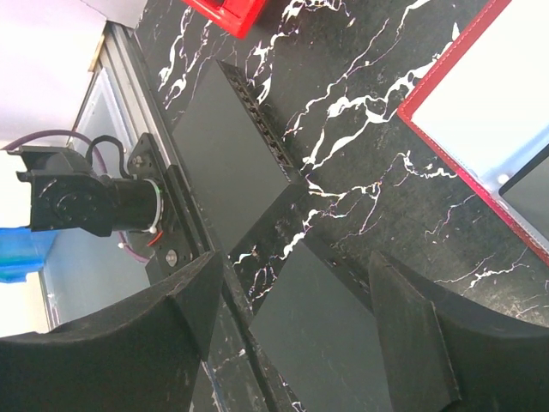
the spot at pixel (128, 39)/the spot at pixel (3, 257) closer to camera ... spot at pixel (128, 39)
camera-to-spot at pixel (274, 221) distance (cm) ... 32.7
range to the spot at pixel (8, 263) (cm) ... 79.4
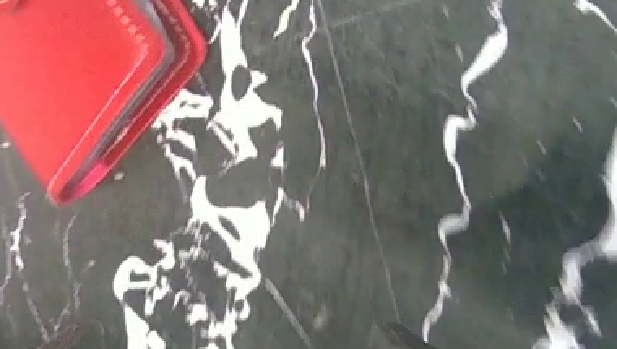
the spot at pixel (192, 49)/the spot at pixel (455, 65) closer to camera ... spot at pixel (455, 65)
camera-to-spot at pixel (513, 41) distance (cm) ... 15.5
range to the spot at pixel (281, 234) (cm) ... 19.7
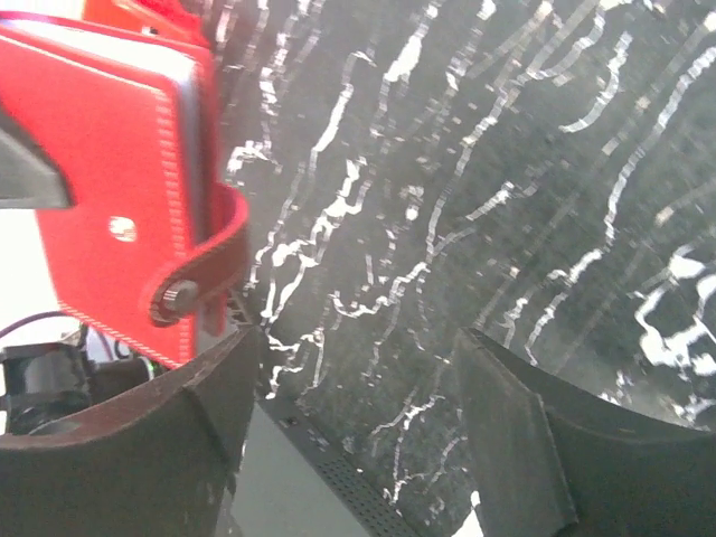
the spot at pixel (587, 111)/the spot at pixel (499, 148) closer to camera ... spot at pixel (587, 111)
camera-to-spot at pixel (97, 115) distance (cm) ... 13.3
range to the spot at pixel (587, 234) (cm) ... 19.2
